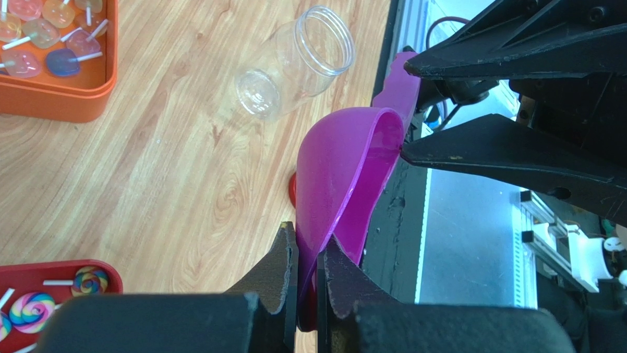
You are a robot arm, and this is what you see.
| the red tray near 21,277 offset from gripper (L/R) | 20.0 centimeters left |
| L/R of the purple scoop near 353,141 w.r.t. gripper | Right |
| range to the purple scoop near 353,141 | 13.8 centimeters |
